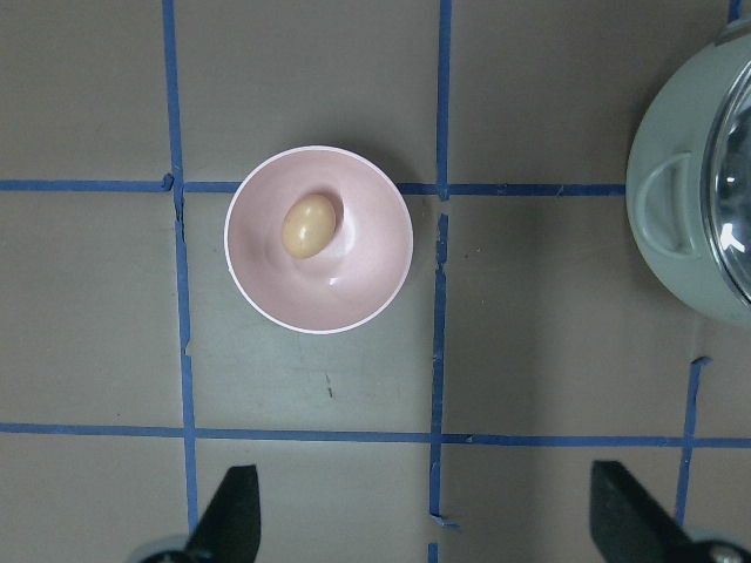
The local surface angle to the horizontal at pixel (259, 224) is 57 degrees.
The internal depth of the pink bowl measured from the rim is 63mm.
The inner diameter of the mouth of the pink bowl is 139mm.
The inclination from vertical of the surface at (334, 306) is 22 degrees.
